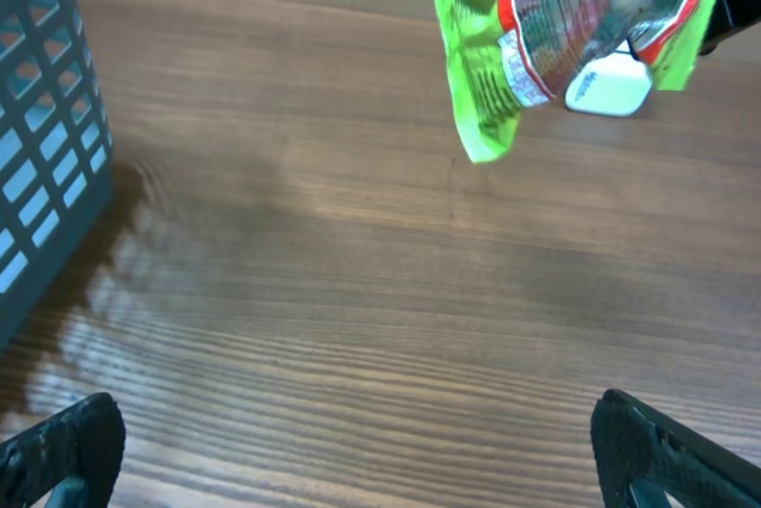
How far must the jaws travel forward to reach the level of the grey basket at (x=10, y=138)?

I'd say 7.0 in.

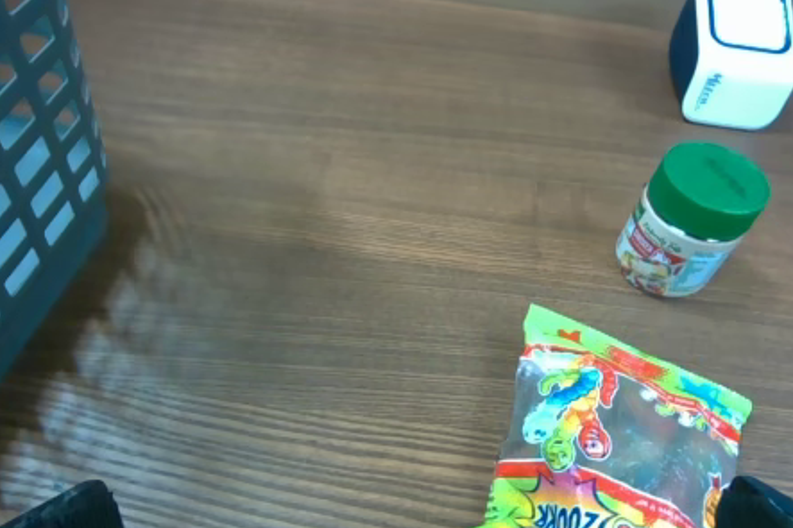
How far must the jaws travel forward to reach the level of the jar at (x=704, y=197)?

I'd say 10.2 in.

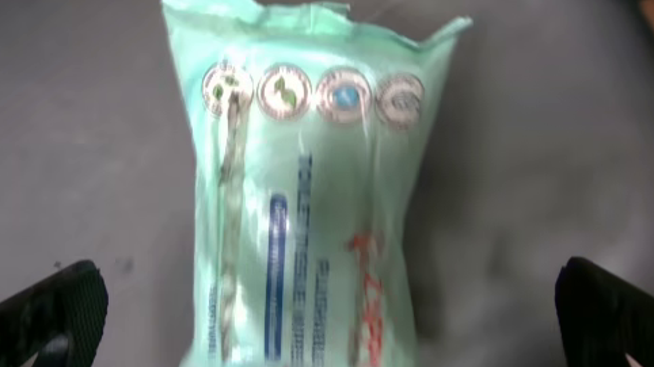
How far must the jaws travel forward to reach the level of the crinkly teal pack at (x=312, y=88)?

I'd say 0.9 in.

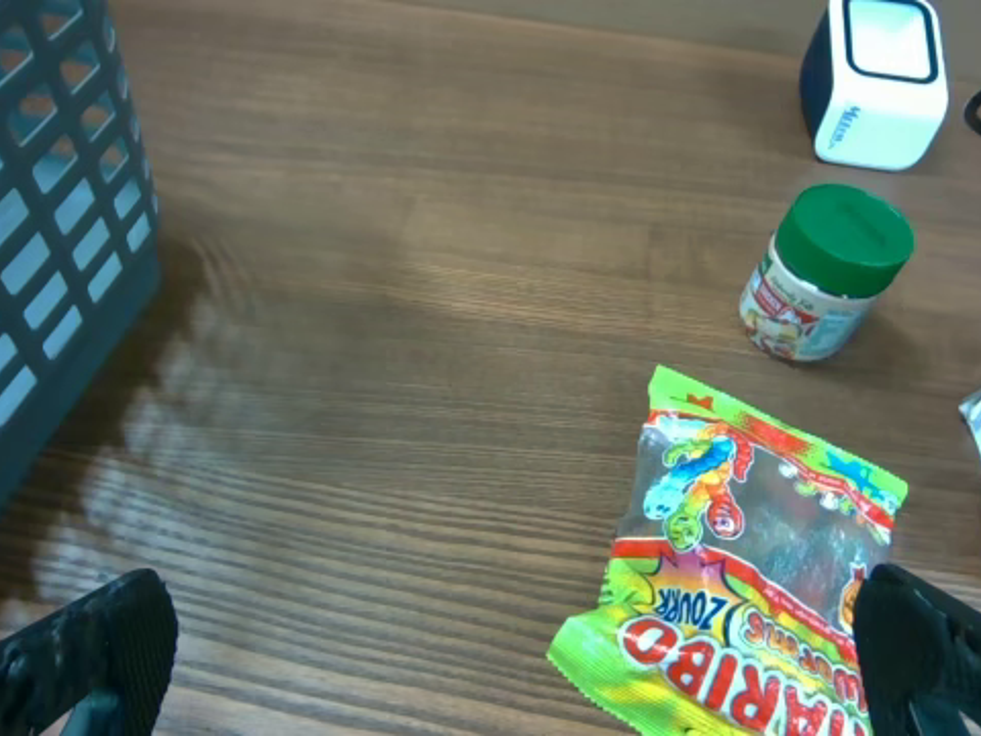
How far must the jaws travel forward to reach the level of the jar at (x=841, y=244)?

I'd say 10.3 in.

